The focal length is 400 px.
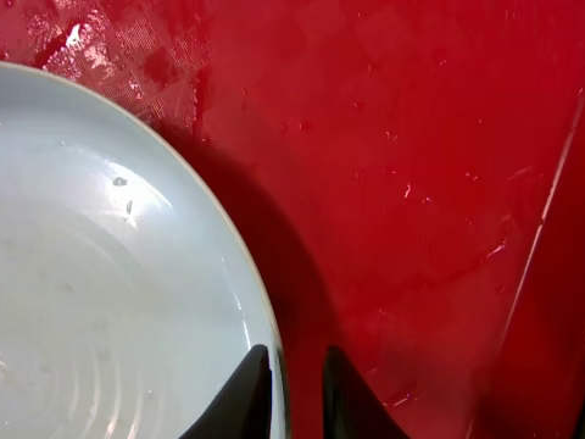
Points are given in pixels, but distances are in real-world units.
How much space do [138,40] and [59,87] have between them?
2.7cm

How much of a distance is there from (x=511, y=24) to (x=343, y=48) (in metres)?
0.05

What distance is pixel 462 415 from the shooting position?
111 millimetres

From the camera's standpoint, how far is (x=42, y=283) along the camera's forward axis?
0.407ft

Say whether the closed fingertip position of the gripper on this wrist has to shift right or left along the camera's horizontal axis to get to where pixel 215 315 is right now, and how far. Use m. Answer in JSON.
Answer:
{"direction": "left", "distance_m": 0.024}

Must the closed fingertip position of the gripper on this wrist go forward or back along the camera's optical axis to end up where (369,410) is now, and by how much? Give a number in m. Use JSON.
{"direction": "back", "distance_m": 0.032}

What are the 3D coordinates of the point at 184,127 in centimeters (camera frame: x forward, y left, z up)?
(12.0, 3.3, 2.8)

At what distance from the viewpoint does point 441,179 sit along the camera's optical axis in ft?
0.36

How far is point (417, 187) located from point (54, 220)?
110 millimetres

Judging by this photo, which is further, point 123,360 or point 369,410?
point 123,360

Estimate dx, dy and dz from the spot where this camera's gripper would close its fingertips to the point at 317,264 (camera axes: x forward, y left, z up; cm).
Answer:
(2.1, -0.7, 2.2)

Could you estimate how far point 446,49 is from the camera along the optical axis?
11.0cm

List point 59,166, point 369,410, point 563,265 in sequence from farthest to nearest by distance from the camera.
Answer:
point 59,166
point 563,265
point 369,410

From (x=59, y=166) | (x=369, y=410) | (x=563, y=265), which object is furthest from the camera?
(x=59, y=166)

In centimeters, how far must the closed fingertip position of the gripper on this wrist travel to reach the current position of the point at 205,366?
3.9

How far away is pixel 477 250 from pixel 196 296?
82 millimetres

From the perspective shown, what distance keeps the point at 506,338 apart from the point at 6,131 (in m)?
0.16

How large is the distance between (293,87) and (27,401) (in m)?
0.13

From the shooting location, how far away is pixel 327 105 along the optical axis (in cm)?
11.4

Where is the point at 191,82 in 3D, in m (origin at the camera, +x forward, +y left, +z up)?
(0.120, 0.030, 0.042)

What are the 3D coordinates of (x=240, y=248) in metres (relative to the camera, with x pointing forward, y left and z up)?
(0.115, 0.015, -0.008)

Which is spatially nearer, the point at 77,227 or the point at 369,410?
the point at 369,410

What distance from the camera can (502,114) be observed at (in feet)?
0.35

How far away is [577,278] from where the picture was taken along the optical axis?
98 mm

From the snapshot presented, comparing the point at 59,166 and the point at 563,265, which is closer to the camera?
the point at 563,265

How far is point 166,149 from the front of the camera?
11.3 cm

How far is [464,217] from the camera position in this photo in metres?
0.11
